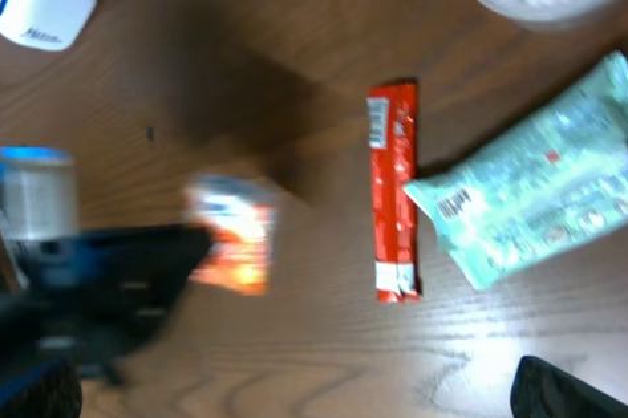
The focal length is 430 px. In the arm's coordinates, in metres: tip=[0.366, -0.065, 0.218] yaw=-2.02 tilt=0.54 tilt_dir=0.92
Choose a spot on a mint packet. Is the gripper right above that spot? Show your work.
Mint packet: pixel (588, 166)
Where the gripper would land: (461, 202)
Error right in the image ≈ 0.060 m
Error up in the image ≈ 0.028 m
Image right, in the arm's axes = (cos(yaw), sin(yaw)) = (cos(-2.02), sin(-2.02)) = (-0.434, -0.901)
Image up, in the arm's axes = (-sin(yaw), cos(yaw)) = (0.901, -0.434)
Move = error right × image right + error up × image up = 0.060 × (-0.434, -0.901) + 0.028 × (0.901, -0.434) = (-0.001, -0.066) m
Target = tip + move = (0.366, -0.065) + (-0.001, -0.066) = (0.365, -0.131) m
Length of the move = √((-0.001)² + (-0.066)²) = 0.066 m
Lined up (within 0.02 m)? 0.066 ≥ 0.02, so no
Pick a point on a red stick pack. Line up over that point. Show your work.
Red stick pack: pixel (393, 97)
Where the gripper would land: (461, 202)
Error right in the image ≈ -0.053 m
Error up in the image ≈ 0.060 m
Image right, in the arm's axes = (cos(yaw), sin(yaw)) = (cos(-2.02), sin(-2.02)) = (-0.434, -0.901)
Image up, in the arm's axes = (-sin(yaw), cos(yaw)) = (0.901, -0.434)
Move = error right × image right + error up × image up = -0.053 × (-0.434, -0.901) + 0.060 × (0.901, -0.434) = (0.077, 0.022) m
Target = tip + move = (0.366, -0.065) + (0.077, 0.022) = (0.443, -0.043) m
Length of the move = √(0.077² + 0.022²) = 0.080 m
Already lined up (within 0.02 m)? 0.080 ≥ 0.02, so no
